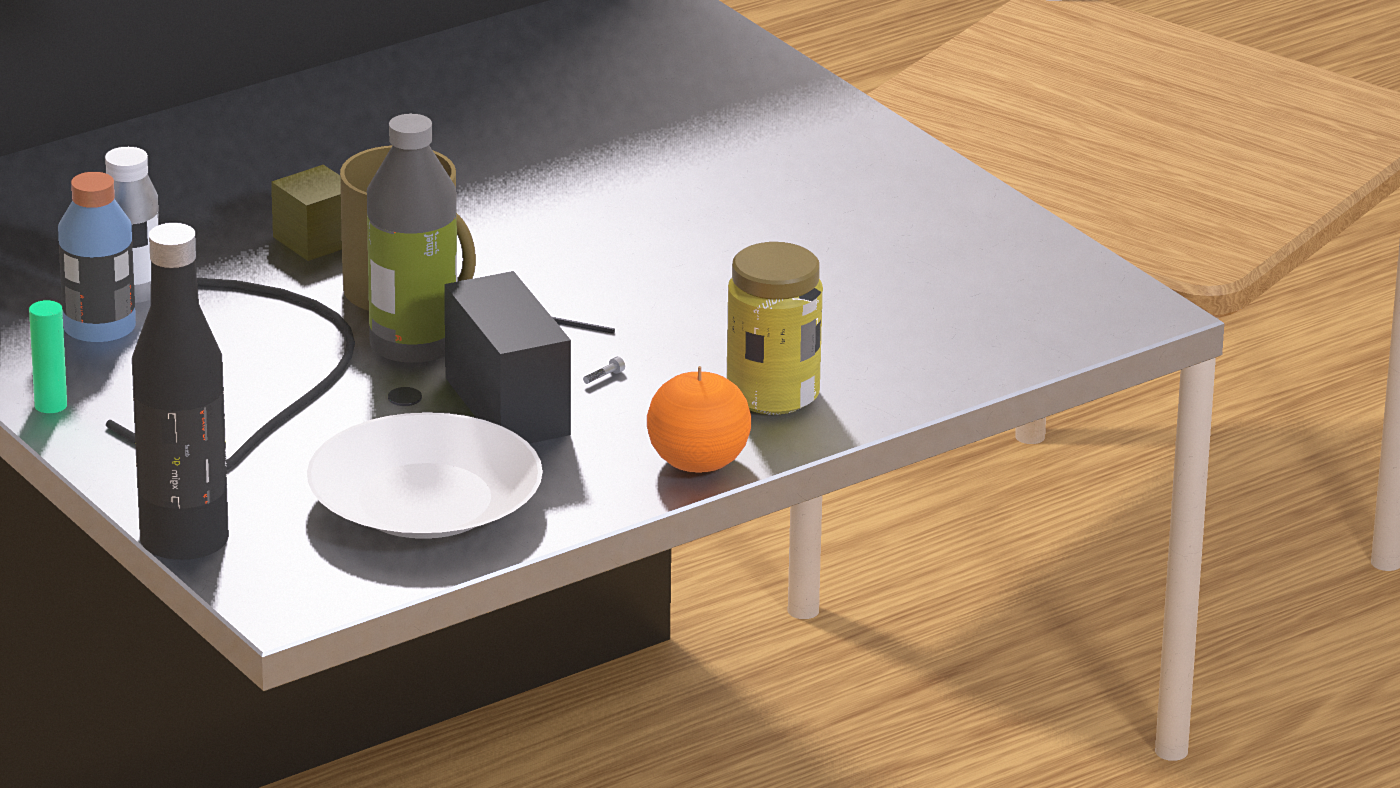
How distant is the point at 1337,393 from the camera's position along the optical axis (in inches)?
201.57

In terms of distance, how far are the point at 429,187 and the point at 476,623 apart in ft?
2.92

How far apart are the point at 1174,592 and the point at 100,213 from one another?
111.3 centimetres

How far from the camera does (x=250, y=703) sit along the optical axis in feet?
14.67

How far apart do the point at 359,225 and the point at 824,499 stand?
116.2 centimetres

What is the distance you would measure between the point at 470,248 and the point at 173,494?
37.5cm

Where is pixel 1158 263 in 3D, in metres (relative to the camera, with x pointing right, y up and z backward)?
(0.374, 0.106, -4.376)

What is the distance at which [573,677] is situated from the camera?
4.67 meters

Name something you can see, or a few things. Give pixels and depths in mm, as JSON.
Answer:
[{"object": "block", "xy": [308, 212], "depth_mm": 3929}, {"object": "plate", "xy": [424, 473], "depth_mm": 3679}]

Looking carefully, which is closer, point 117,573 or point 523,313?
point 523,313

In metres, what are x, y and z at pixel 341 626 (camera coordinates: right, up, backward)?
(-0.235, -0.152, -3.517)

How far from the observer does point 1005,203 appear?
404.2 cm

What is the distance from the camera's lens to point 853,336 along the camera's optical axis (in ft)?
12.67

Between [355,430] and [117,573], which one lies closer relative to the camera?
[355,430]

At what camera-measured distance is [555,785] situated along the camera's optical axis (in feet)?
14.85

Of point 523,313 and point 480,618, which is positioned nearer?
point 523,313

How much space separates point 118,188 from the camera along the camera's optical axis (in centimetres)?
385.0

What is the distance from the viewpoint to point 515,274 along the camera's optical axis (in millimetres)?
3777
